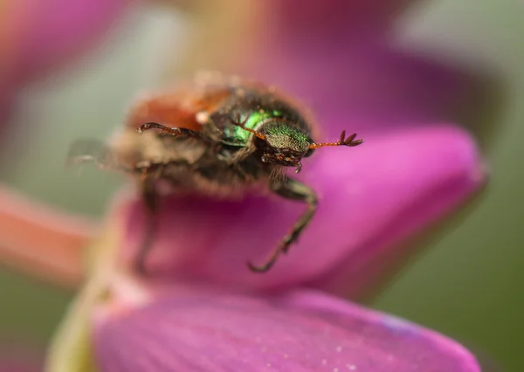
(1) Tell me how wide the out-of-focus petal at pixel (341,223) is. Measure in centimeters. Number only.
Solution: 0.5
(2) For this image, determine the depth of the beetle at pixel (215,148). Measure in centimeters. Number only.
Solution: 3.9
